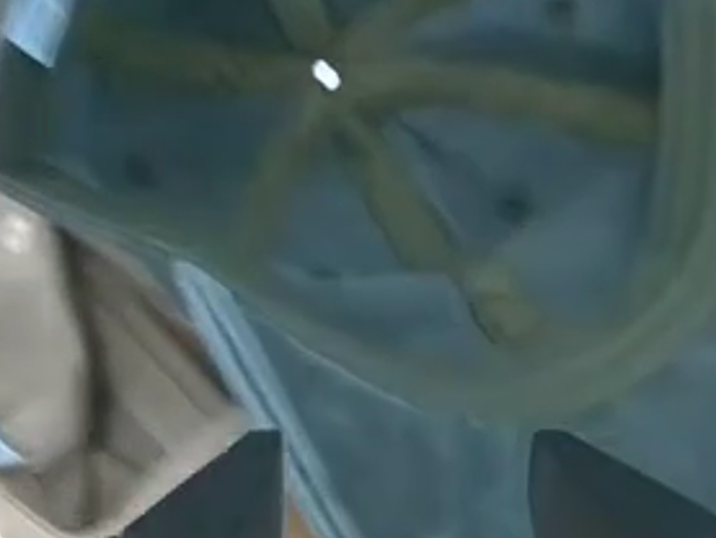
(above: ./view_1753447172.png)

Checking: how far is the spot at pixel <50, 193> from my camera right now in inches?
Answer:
7 inches
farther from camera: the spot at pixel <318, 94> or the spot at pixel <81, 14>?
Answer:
the spot at pixel <318, 94>
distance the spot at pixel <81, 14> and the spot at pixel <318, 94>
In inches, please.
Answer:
3 inches
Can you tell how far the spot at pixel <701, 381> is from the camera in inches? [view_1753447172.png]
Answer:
8 inches
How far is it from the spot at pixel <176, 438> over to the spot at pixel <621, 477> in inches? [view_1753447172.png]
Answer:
6 inches
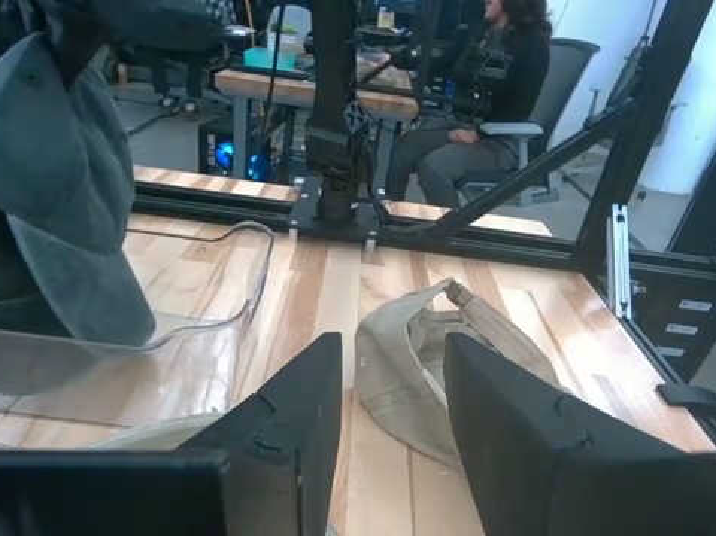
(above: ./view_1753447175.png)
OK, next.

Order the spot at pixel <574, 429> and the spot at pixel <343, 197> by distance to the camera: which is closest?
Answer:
the spot at pixel <574, 429>
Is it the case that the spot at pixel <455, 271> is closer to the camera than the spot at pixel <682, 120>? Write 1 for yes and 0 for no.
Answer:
1
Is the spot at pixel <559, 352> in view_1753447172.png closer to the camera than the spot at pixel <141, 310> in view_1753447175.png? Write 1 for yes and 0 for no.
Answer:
1
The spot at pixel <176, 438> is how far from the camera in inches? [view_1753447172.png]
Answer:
9 inches
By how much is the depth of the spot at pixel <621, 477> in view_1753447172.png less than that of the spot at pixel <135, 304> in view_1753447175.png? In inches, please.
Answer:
12 inches
